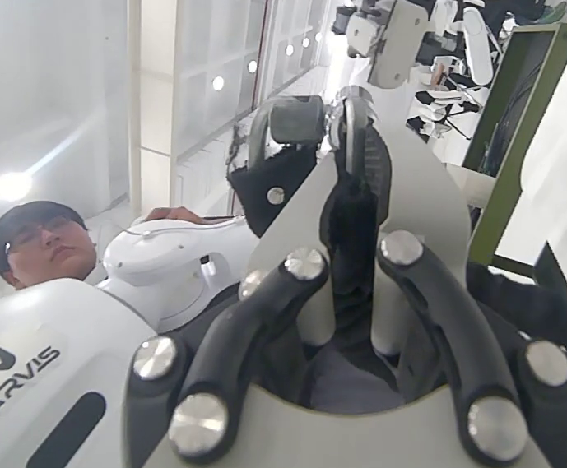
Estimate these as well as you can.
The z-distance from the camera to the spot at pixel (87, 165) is 443 centimeters.
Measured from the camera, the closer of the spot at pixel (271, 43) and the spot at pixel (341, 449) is the spot at pixel (341, 449).
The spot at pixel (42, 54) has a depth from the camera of 347 centimeters.
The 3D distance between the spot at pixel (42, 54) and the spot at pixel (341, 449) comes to 429 centimeters.
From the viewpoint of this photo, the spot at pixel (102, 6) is 370 centimeters away.
